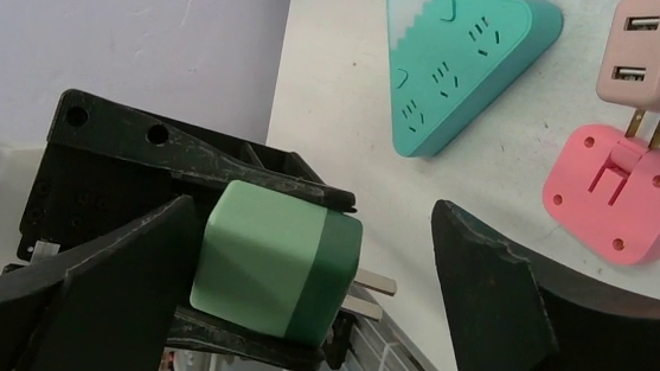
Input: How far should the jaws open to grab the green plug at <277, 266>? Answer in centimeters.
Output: 4.4
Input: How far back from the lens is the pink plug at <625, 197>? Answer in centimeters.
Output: 22.2
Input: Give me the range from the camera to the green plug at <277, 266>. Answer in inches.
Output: 5.2
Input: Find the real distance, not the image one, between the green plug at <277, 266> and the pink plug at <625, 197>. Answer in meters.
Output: 0.182
